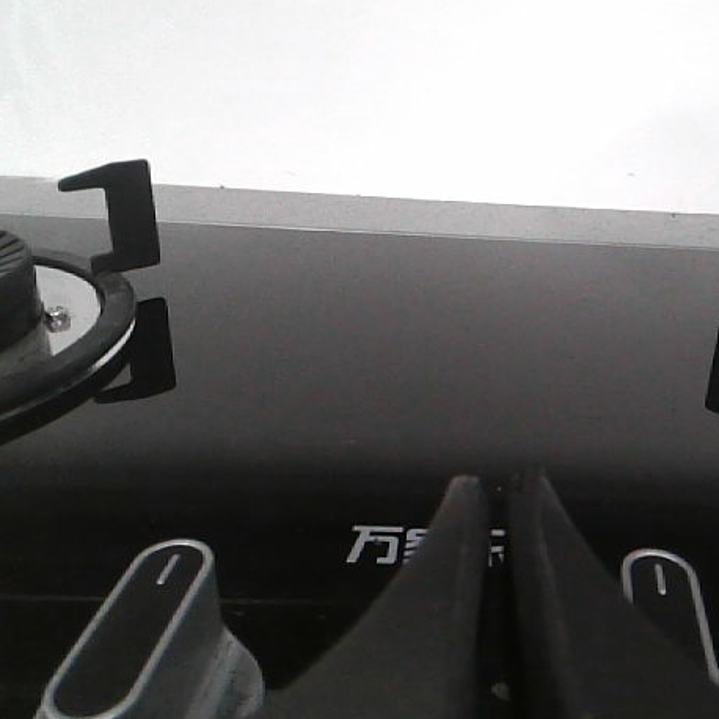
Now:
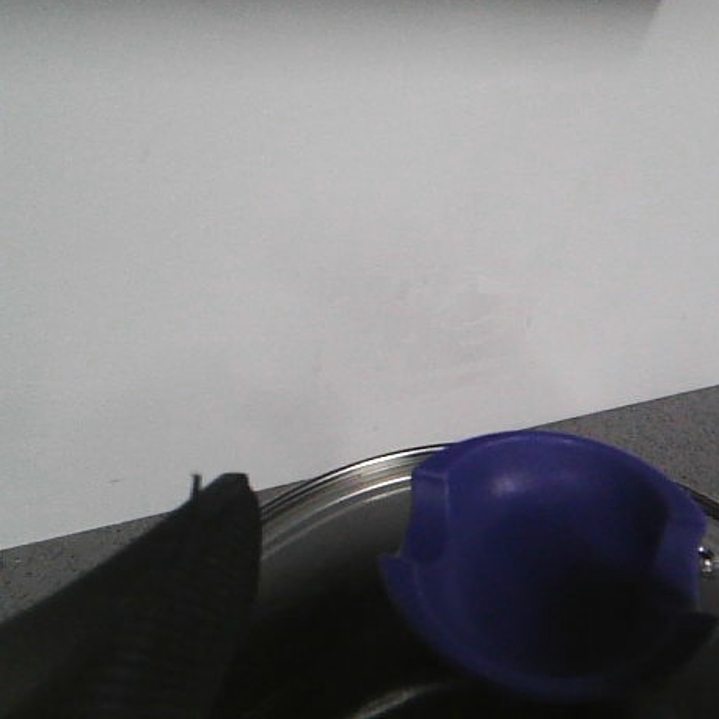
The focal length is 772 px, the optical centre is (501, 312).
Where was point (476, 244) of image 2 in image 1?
out of view
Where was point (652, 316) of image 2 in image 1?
out of view
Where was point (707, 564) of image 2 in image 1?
on the gripper
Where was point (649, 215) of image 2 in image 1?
out of view
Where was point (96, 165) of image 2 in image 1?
out of view
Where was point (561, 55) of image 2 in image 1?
out of view
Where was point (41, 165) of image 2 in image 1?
out of view
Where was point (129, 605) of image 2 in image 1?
on the gripper
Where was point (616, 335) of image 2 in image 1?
out of view
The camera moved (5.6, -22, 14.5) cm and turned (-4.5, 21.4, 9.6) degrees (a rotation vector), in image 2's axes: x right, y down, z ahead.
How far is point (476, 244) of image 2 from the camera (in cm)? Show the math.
Same point in image 1: out of view, so can't triangulate
Depth ~ 41.4 cm
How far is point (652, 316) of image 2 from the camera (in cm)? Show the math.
Same point in image 1: out of view, so can't triangulate
Depth ~ 49.1 cm
